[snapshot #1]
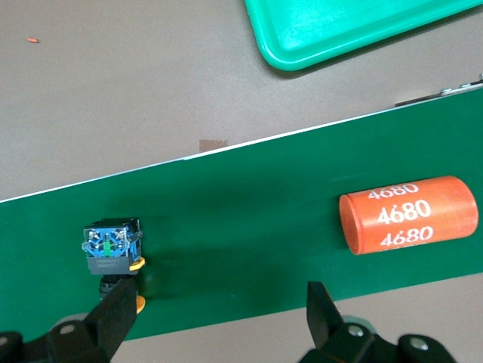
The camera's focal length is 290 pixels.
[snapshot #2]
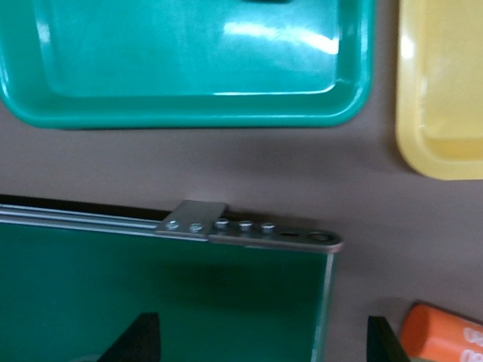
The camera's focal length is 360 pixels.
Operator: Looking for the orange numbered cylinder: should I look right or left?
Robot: Right
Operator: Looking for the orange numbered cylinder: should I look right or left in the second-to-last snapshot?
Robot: Right
